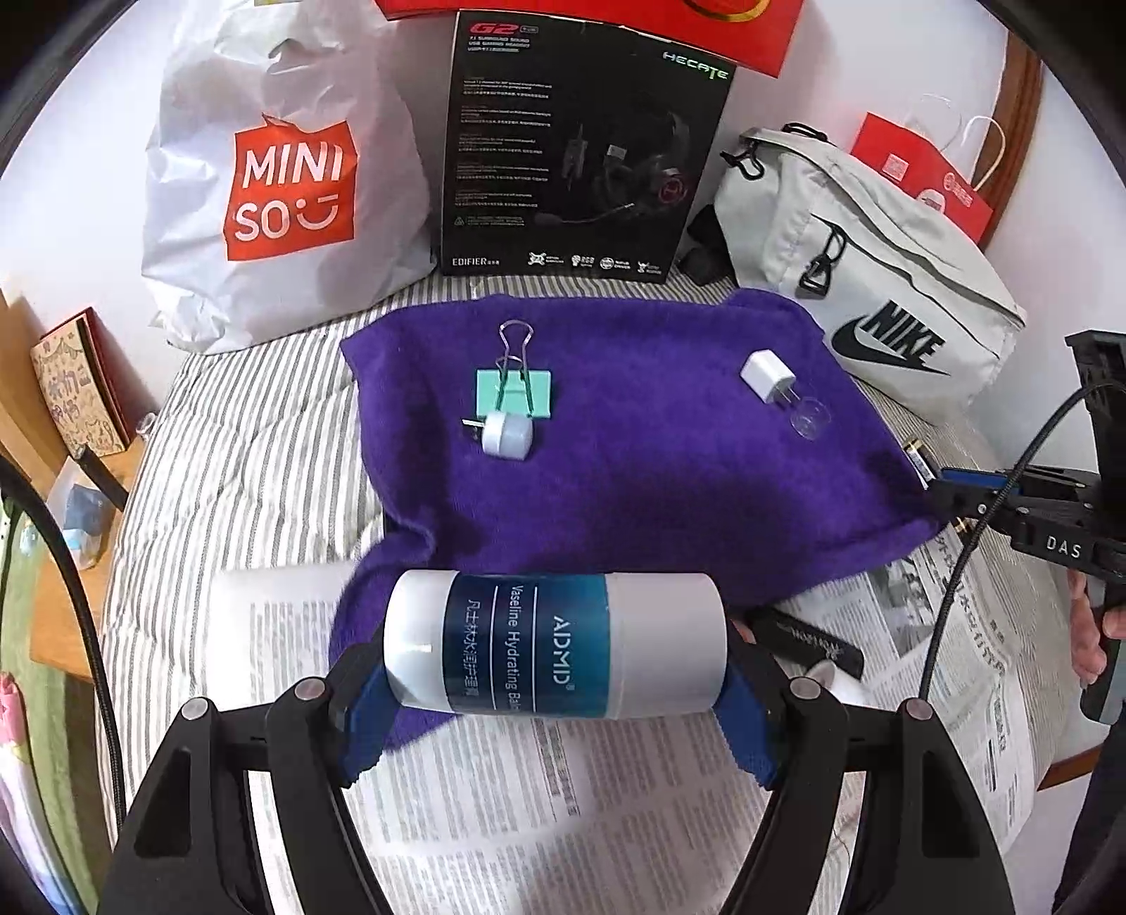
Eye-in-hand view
how far the white tube at (557,645) from the white charger at (768,377)
Give it in cm.
around 26.4 centimeters

Quick check: width of the small round white plug at (507,437)? Give it in cm.
around 2.6 centimeters

Say which is more distant from the camera: the mint binder clip at (512,391) or the white charger at (768,377).
the white charger

